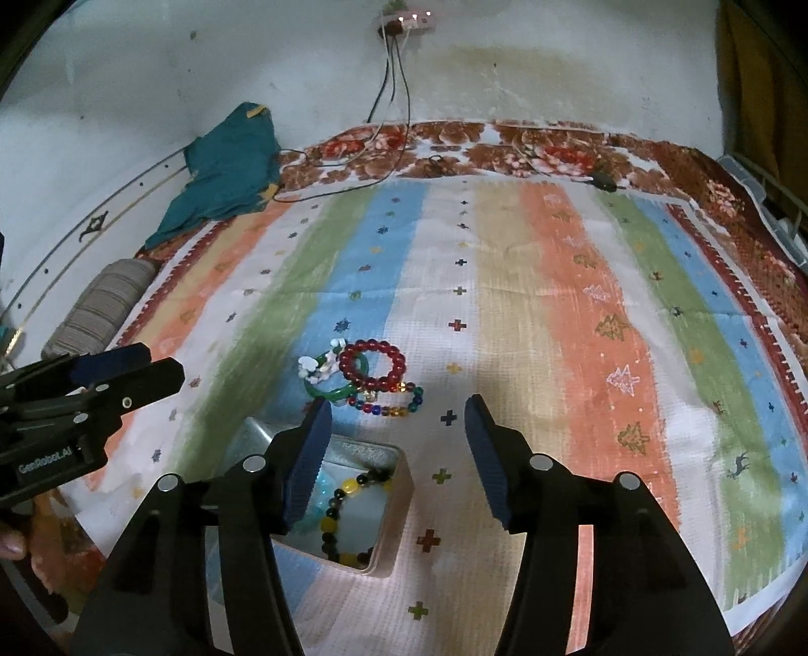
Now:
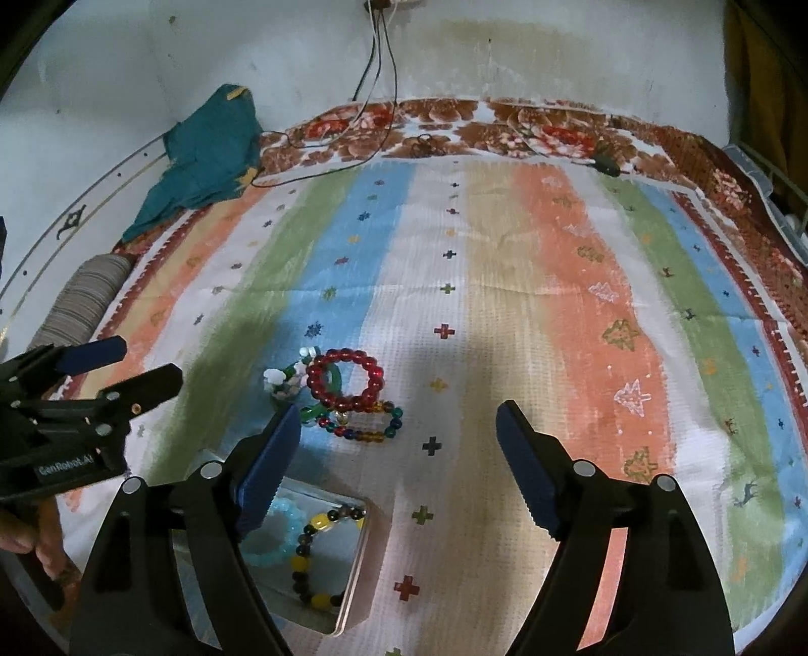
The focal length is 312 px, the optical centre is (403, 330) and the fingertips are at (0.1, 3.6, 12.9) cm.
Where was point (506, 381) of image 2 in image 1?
[511, 365]
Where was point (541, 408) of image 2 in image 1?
[542, 386]
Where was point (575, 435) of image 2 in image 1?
[572, 410]
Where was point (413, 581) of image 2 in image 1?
[435, 534]
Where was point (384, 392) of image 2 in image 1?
[407, 375]
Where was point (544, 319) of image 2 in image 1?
[544, 315]
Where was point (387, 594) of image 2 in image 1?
[411, 547]
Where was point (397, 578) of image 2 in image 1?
[420, 532]
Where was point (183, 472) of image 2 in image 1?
[220, 451]
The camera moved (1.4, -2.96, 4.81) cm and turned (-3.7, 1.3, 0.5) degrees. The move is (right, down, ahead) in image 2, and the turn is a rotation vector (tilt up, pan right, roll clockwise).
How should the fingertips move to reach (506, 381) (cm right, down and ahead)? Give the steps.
Same point in image 1: (511, 365)
Lens distortion: small
With the camera's turn undone = (511, 365) rotated by (3.7, -1.3, -0.5) degrees = (503, 344)
Parallax in y = 344 - 381 = -37 px
Pixels from centre = 344 - 330 = 14 px
Depth = (focal length × move down - pixels from centre × move ahead) / parallax = (312 × (-2.96) - 14 × 4.81) / (-37) = (-923.52 - 67.34) / (-37) = -990.86 / (-37) = 26.8 cm
Right of the camera ≈ 9.3 cm
Down from the camera ≈ 4.6 cm
From the fingertips = (right, down, depth) - fingertips = (9.3, 4.6, 26.8) - (0.1, 3.6, 12.9) = (9.2, 1.0, 13.9) cm
Between the fingers? no
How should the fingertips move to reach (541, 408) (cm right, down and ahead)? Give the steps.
Same point in image 1: (542, 386)
Lens distortion: small
With the camera's turn undone = (542, 386) rotated by (3.7, -1.3, -0.5) degrees = (533, 364)
Parallax in y = 364 - 408 = -44 px
Pixels from centre = 364 - 330 = 34 px
Depth = (focal length × move down - pixels from centre × move ahead) / parallax = (312 × (-2.96) - 34 × 4.81) / (-44) = (-923.52 - 163.54) / (-44) = -1087.06 / (-44) = 24.7 cm
Right of the camera ≈ 12.1 cm
Down from the camera ≈ 6.9 cm
From the fingertips = (right, down, depth) - fingertips = (12.1, 6.9, 24.7) - (0.1, 3.6, 12.9) = (12.0, 3.3, 11.8) cm
Between the fingers? no
